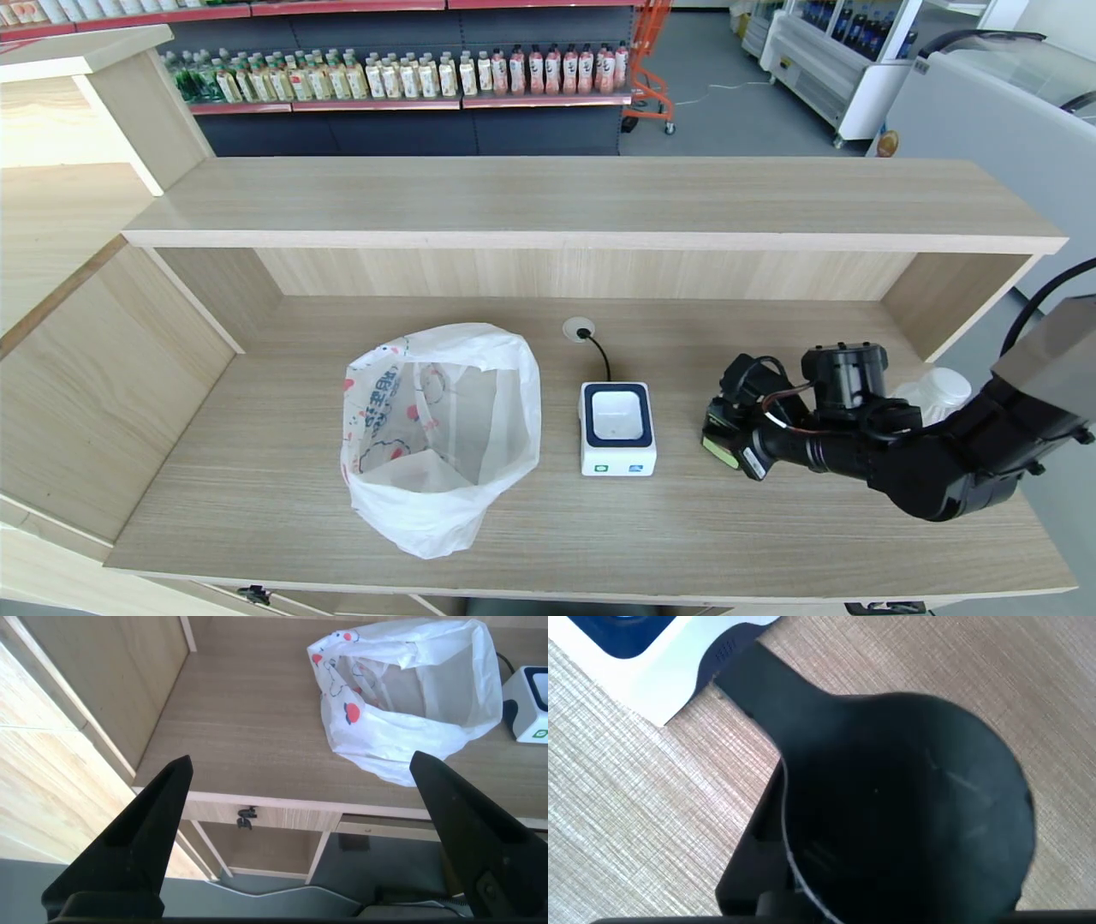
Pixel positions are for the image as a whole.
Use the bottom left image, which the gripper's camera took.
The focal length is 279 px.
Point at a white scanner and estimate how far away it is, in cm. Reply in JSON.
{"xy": [526, 720], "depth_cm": 42.3}
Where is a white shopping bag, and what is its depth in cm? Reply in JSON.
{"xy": [411, 697], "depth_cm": 49.6}
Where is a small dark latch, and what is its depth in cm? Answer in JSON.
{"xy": [247, 819], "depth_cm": 46.4}
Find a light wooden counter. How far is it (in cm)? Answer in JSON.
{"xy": [248, 727], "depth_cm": 46.6}
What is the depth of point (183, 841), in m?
0.651
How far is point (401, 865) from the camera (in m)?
1.039
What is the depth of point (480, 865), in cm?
8.2
